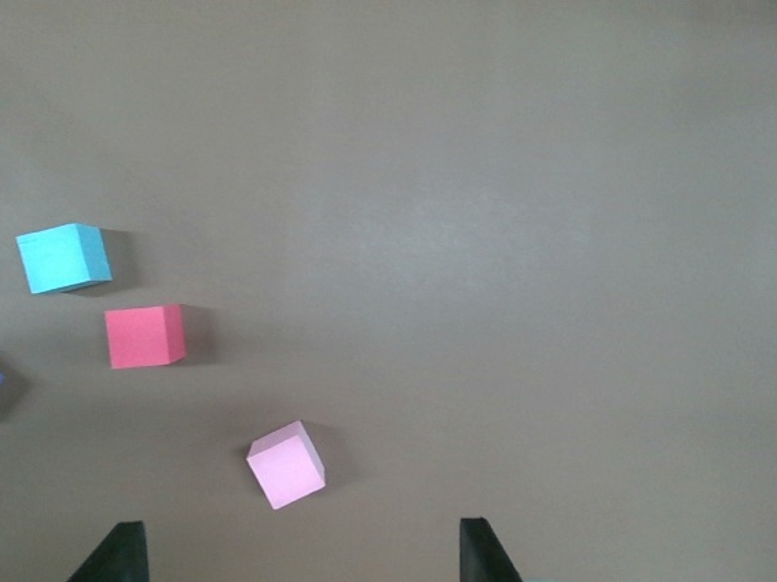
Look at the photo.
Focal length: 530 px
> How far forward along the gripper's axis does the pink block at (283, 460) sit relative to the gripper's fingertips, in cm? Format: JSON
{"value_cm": 37.2}
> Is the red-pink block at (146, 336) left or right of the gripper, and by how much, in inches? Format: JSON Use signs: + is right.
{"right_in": -7.1}
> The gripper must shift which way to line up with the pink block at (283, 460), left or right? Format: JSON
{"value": "left"}
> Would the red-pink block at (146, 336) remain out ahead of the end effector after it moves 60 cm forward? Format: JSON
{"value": false}
